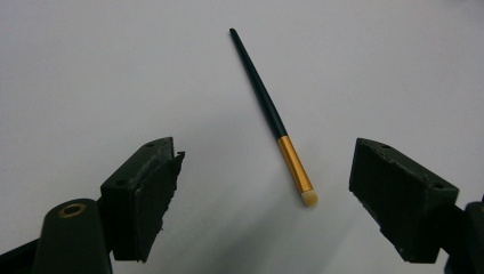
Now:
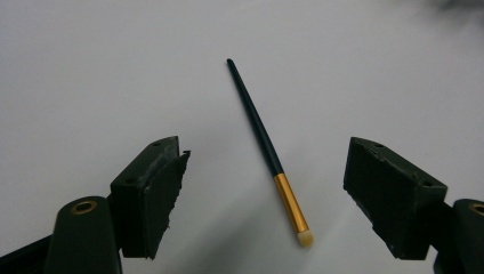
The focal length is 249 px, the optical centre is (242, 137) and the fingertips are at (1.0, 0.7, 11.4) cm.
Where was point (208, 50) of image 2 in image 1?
[211, 22]
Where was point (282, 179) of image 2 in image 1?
[286, 141]
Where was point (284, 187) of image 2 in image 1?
[288, 149]
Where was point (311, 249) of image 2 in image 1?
[315, 208]
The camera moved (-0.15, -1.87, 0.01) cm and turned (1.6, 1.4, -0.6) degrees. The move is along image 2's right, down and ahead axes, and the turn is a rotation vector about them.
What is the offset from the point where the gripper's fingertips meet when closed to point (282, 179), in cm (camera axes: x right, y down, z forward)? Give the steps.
Match in image 1: (286, 141)
Lens distortion: small
With the camera's turn undone = (286, 141) rotated by (-1.6, -1.4, 0.6) degrees = (280, 148)
Disparity in y = 148 - 179 = -31 px
Pixels from centre = 148 - 137 = 11 px
Depth = (focal length * move down - pixels from centre * move ahead) / disparity = (249 * (-1.87) - 11 * 0.01) / (-31) = (-465.63 - 0.11) / (-31) = -465.74 / (-31) = 15.0 cm
Right of the camera = (x - centre x) * depth / focal length = (282 - 242) * 15.0 / 249 = 2.4 cm
Down from the camera = (y - centre y) * depth / focal length = (179 - 137) * 15.0 / 249 = 2.5 cm
Offset = (right, down, depth) - fingertips = (2.4, 2.5, 15.0) - (1.0, 0.7, 11.4) = (1.4, 1.8, 3.6) cm
Between the fingers? no
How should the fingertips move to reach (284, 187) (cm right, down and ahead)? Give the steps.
Match in image 1: (288, 149)
Lens distortion: small
With the camera's turn undone = (288, 149) rotated by (-1.6, -1.4, 0.6) degrees = (282, 156)
Disparity in y = 156 - 187 = -31 px
Pixels from centre = 156 - 137 = 19 px
Depth = (focal length * move down - pixels from centre * move ahead) / disparity = (249 * (-1.87) - 19 * 0.01) / (-31) = (-465.63 - 0.19) / (-31) = -465.82 / (-31) = 15.0 cm
Right of the camera = (x - centre x) * depth / focal length = (284 - 242) * 15.0 / 249 = 2.5 cm
Down from the camera = (y - centre y) * depth / focal length = (187 - 137) * 15.0 / 249 = 3.0 cm
Offset = (right, down, depth) - fingertips = (2.5, 3.0, 15.0) - (1.0, 0.7, 11.4) = (1.5, 2.3, 3.6) cm
Between the fingers? no
